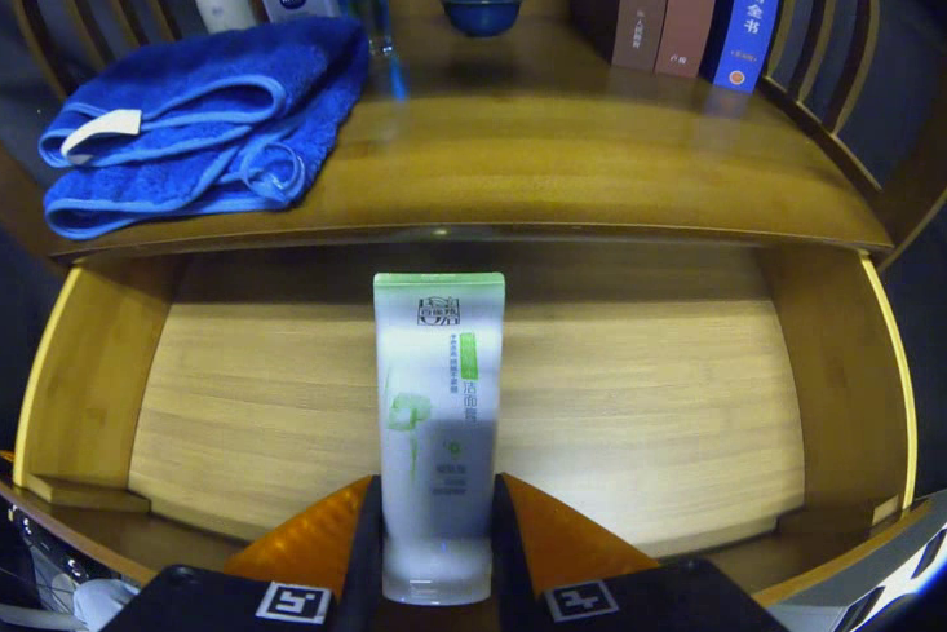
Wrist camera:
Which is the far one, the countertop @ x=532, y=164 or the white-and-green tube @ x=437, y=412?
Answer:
The countertop
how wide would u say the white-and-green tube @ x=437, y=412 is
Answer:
3.3 cm
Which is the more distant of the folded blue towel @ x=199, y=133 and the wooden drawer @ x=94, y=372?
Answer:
The wooden drawer
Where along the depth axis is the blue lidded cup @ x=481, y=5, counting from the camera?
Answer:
23.6 cm
